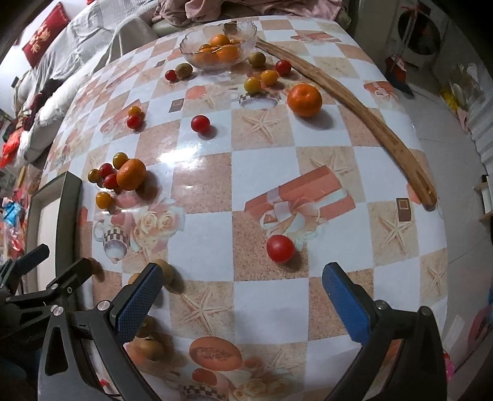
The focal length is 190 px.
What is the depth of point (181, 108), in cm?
22.1
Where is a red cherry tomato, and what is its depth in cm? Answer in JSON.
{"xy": [279, 247], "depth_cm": 14.3}
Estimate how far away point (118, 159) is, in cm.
19.7
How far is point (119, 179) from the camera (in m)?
0.172
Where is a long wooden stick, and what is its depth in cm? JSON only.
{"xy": [319, 76], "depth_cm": 19.0}
